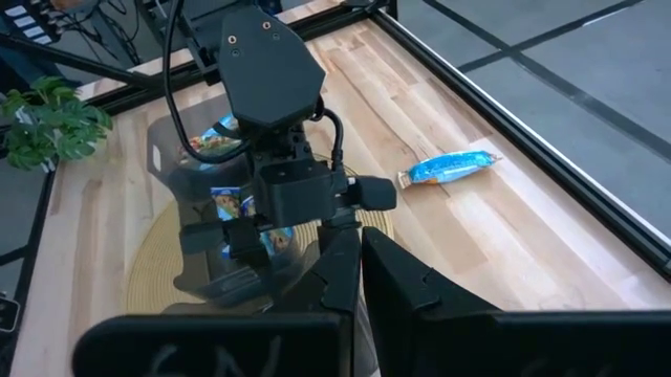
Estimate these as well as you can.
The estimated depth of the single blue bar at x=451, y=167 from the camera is 0.459 m.
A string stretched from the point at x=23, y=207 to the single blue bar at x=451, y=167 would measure 2.399 m.
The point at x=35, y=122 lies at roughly 0.584 m from the camera.
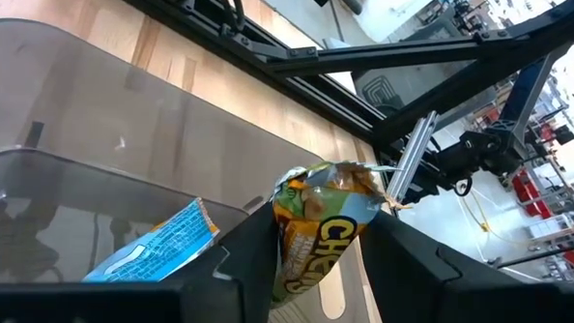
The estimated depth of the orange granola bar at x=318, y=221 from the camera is 0.079 m.
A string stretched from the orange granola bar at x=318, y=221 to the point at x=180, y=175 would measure 0.176 m.
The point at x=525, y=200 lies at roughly 4.284 m from the camera.
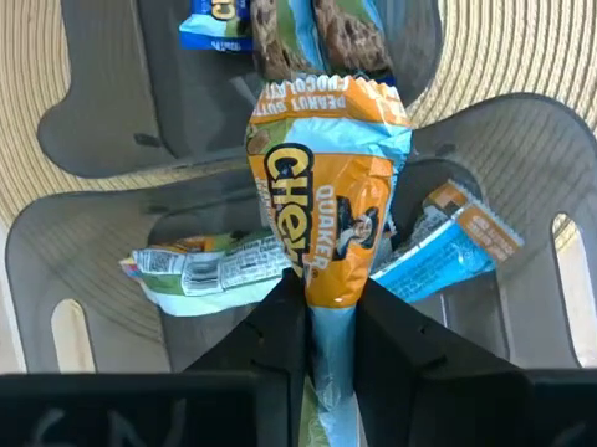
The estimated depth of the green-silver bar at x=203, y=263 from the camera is 0.189 m.
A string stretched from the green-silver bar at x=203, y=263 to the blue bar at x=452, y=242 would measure 0.111 m.
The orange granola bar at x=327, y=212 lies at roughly 0.079 m from the camera.
